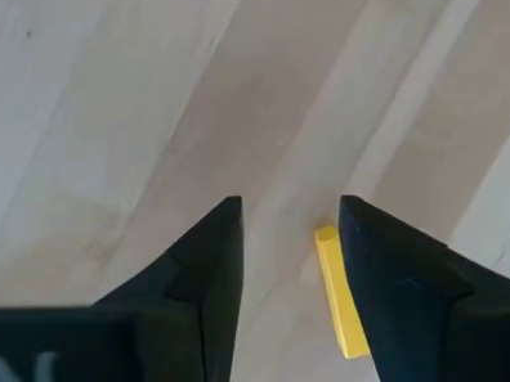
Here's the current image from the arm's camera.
Query: is the yellow block @ x=352, y=342 more right than the gripper fingers
a) Yes
b) No
Result: a) Yes
Query: Could you estimate how far the yellow block @ x=352, y=342 is from the camera?
a) 18.5 cm
b) 52.7 cm
c) 31.2 cm
Result: a) 18.5 cm
Query: Robot, how far up or down in your own frame do you need to shift to line up with the yellow block @ x=352, y=342?
a) down: 9.0 cm
b) up: 9.0 cm
Result: a) down: 9.0 cm
